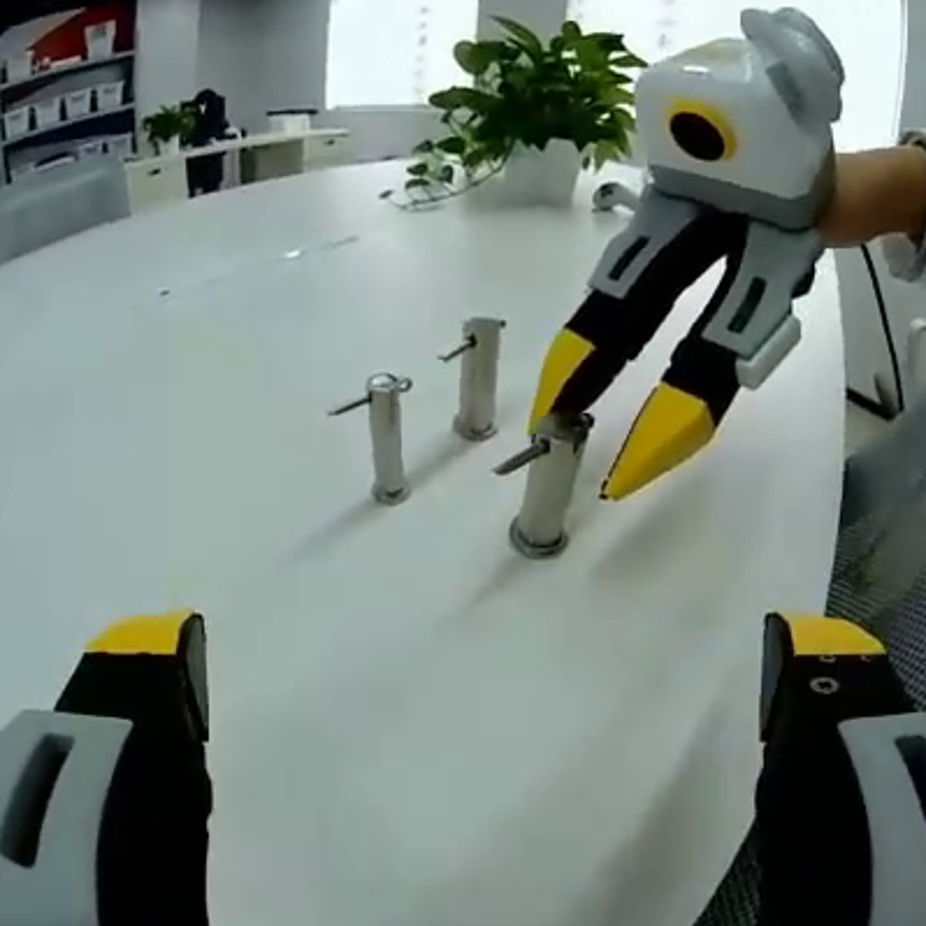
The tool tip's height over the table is 6 cm.
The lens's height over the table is 17 cm.
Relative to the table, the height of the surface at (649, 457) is 7 cm.
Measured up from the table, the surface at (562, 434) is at 6 cm.
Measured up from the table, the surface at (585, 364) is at 8 cm.
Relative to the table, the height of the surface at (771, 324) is 12 cm.
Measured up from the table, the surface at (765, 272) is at 13 cm.
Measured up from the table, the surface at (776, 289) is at 13 cm.
